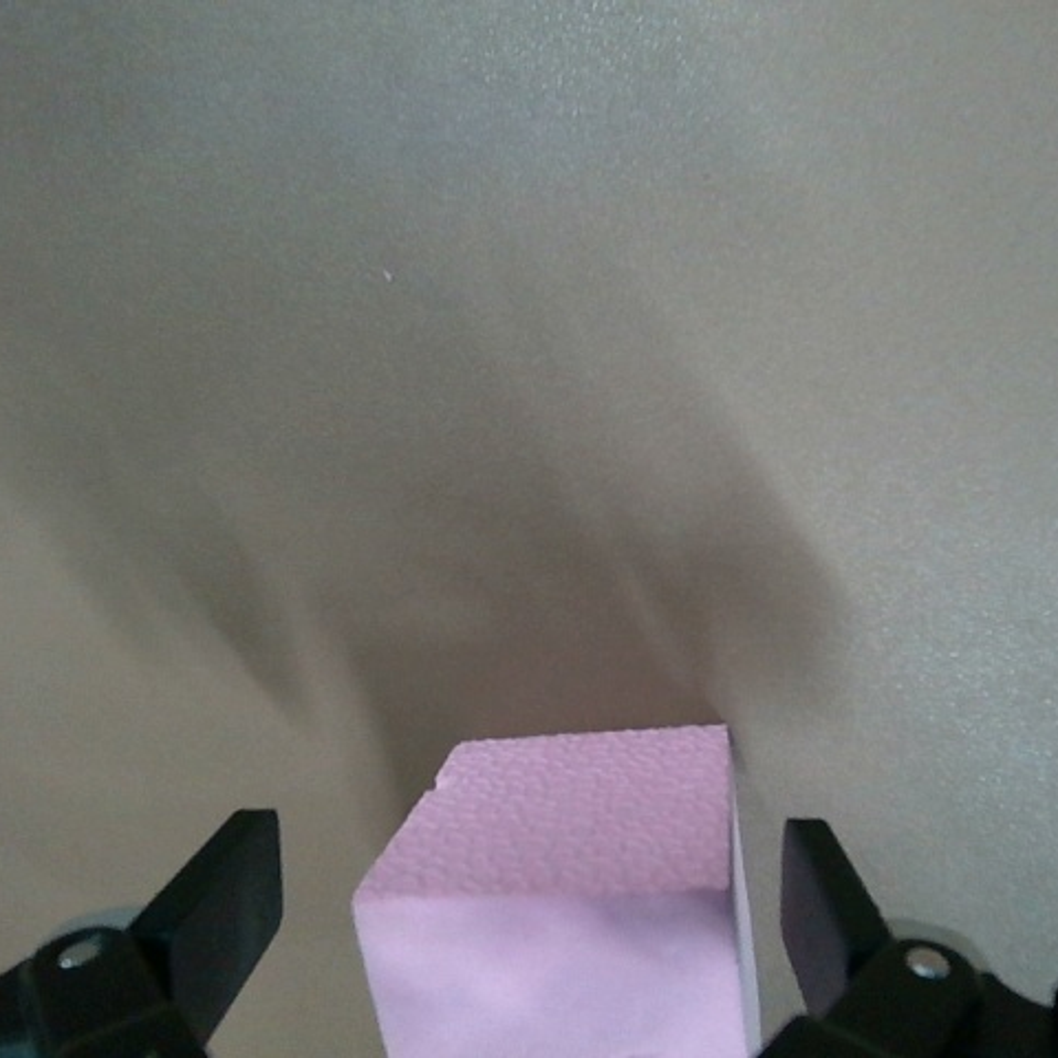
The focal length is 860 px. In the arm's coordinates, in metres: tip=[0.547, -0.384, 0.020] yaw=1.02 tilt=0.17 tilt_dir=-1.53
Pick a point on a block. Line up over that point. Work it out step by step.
Block: pixel (560, 904)
Where the gripper would land: (533, 861)
Gap right in the picture: about 0.012 m
Gap up in the picture: about 0.013 m (measured parallel to the ground, though from here the point appears below the landing spot)
Picture right, in the arm's axes = (cos(yaw), sin(yaw)) = (cos(1.02), sin(1.02)) = (0.523, 0.852)
Picture up, in the arm's axes = (-sin(yaw), cos(yaw)) = (-0.852, 0.523)
Move = gap right * picture right + gap up * picture up = 0.012 * (0.523, 0.852) + 0.013 * (-0.852, 0.523) = (-0.005, 0.017) m
Target = tip + move = (0.547, -0.384) + (-0.005, 0.017) = (0.542, -0.367) m
Distance to move = sqrt((-0.005)^2 + 0.017^2) = 0.018 m
Lined up before moving (within 0.02 m)? 0.018 < 0.02, so yes
